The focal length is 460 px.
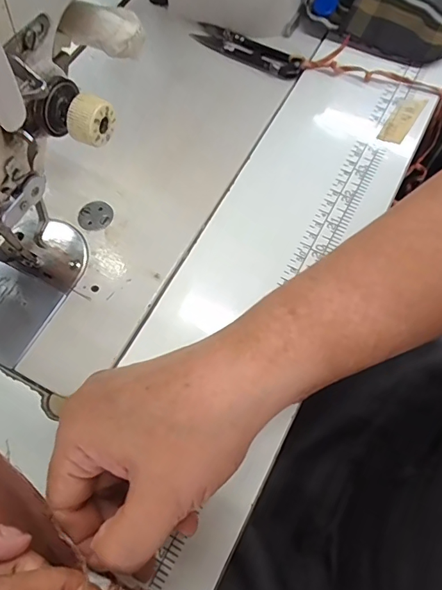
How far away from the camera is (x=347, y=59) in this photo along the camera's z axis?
37.0 cm

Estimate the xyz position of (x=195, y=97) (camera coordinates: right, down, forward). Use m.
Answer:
(-0.021, -0.161, 0.373)

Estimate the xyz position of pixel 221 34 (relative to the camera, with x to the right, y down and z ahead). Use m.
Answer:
(0.000, -0.224, 0.392)

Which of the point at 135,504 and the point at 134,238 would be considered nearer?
the point at 135,504

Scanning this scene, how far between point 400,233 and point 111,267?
0.592 ft

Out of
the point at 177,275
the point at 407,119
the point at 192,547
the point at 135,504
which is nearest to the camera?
the point at 135,504

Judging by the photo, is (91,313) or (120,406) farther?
(91,313)

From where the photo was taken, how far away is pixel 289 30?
38.7 cm

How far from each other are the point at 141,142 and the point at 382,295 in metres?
0.226

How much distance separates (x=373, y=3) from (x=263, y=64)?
115 millimetres

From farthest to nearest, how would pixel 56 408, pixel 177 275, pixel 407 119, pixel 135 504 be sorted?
1. pixel 407 119
2. pixel 177 275
3. pixel 56 408
4. pixel 135 504

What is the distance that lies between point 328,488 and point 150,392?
29.9cm

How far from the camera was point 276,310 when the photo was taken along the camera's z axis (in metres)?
0.198

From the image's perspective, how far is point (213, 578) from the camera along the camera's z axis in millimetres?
228

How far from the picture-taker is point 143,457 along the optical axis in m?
0.181

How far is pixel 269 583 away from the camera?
36.6cm

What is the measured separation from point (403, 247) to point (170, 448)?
0.136m

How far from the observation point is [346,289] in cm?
20.1

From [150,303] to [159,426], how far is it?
12.4 cm

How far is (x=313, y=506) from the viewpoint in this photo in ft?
1.360

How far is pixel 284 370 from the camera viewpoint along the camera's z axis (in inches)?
7.28

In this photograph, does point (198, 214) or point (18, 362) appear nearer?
point (18, 362)

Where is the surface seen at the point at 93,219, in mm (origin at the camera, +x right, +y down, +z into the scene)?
(-89, -53, 319)
